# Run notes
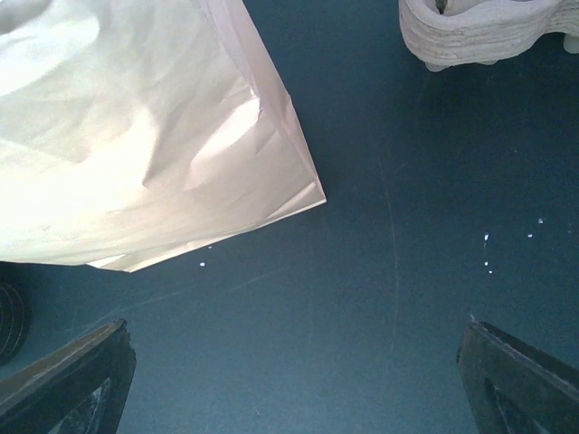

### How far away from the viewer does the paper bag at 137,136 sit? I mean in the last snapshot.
Roughly 4.6 inches.

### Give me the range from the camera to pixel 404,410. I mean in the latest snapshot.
Roughly 10.4 inches.

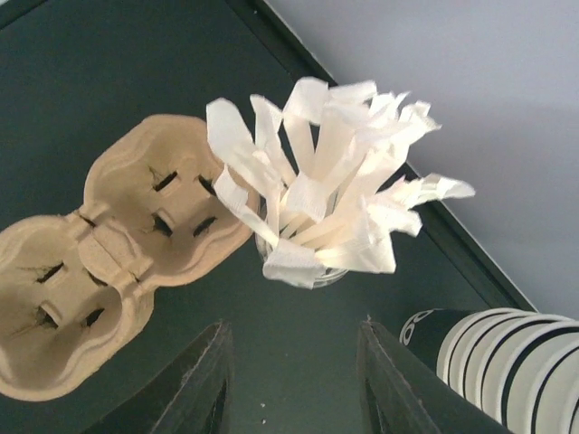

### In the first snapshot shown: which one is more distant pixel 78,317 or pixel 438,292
Pixel 78,317.

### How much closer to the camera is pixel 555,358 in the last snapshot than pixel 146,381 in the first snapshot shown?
6.6 inches.

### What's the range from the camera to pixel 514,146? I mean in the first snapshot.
Roughly 11.3 inches.

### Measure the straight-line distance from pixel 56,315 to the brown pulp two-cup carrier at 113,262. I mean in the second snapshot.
Roughly 3.1 inches.

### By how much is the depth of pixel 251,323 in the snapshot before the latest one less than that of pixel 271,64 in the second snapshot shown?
1.9 inches.

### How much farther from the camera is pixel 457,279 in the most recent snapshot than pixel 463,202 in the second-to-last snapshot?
2.1 inches.

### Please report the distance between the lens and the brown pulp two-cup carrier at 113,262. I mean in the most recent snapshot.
Roughly 9.1 inches.

